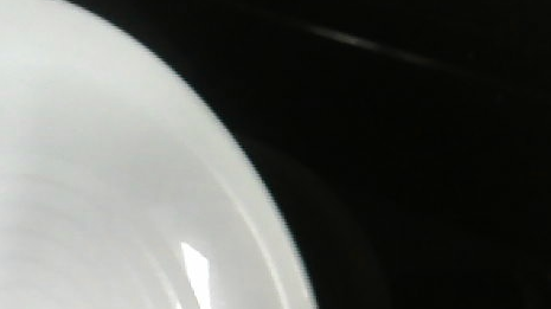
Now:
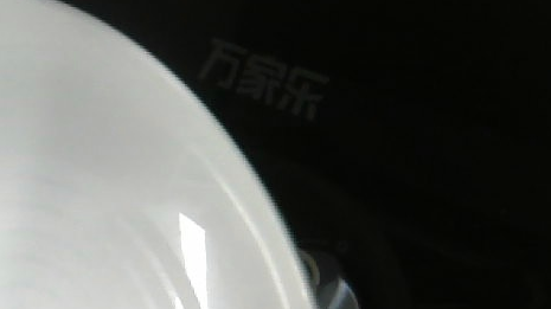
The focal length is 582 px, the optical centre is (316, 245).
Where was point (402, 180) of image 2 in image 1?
out of view
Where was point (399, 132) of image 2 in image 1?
out of view
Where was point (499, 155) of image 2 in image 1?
out of view
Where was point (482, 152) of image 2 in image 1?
out of view
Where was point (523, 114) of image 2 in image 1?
out of view
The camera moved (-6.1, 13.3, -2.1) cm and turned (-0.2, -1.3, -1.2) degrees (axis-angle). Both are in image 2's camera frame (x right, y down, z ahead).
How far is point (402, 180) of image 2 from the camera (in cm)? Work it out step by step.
Match in image 1: out of view, so can't triangulate
Depth ~ 18.0 cm
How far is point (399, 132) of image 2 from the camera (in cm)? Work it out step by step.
Match in image 1: out of view, so can't triangulate
Depth ~ 18.0 cm
